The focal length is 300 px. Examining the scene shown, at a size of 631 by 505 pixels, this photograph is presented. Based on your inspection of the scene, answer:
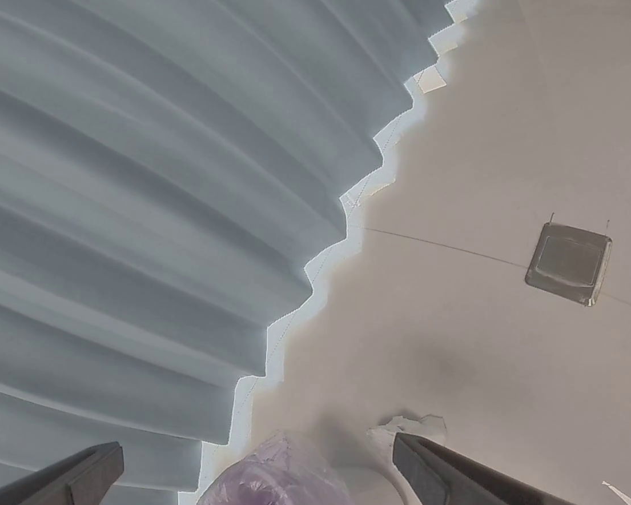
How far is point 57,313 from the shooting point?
16.71 inches

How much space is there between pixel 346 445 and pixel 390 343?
209 mm

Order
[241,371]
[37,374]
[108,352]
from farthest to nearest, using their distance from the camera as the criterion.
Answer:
[241,371] → [108,352] → [37,374]

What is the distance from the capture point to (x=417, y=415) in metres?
0.436

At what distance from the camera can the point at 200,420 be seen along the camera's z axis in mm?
606

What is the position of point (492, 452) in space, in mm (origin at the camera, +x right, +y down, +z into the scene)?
(266, 267, 336)

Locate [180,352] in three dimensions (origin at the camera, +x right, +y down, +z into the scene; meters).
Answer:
(-0.279, 0.203, 0.547)

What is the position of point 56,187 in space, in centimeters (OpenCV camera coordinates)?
(-41.9, -12.8, 37.7)

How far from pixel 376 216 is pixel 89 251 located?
63.0 centimetres

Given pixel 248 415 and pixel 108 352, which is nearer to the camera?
pixel 108 352

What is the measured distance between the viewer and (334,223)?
27.56 inches

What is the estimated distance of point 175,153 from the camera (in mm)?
498

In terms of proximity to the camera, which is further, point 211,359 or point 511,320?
point 211,359

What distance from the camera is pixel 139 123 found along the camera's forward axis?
1.450 ft

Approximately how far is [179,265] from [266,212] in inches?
8.47

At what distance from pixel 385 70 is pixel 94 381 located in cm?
95.3

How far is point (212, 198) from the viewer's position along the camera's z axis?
56.7 cm

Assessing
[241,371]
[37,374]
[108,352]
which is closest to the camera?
[37,374]

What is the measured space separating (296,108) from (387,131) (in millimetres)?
301

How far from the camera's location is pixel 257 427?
0.638 metres

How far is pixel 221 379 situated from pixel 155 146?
564 mm

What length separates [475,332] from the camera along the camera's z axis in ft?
1.467
